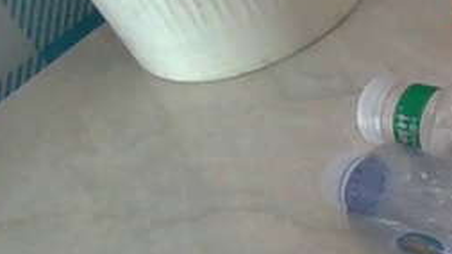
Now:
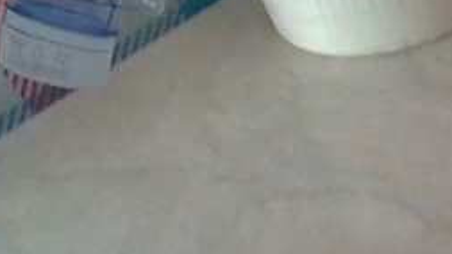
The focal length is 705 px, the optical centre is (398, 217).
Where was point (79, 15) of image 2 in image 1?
moved
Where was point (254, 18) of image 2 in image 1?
[116, 55]
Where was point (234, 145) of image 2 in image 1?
[109, 183]
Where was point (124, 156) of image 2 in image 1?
out of view
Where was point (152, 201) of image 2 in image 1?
[31, 250]
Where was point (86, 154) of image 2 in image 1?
out of view
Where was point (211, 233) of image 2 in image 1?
out of view
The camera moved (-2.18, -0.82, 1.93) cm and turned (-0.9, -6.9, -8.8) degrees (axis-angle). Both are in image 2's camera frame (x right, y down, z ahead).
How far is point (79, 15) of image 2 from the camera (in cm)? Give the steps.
Match in image 1: it moved, so can't triangulate
Depth ~ 21.3 cm
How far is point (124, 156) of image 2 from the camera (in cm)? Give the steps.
Match in image 1: out of view, so can't triangulate
Depth ~ 51.7 cm
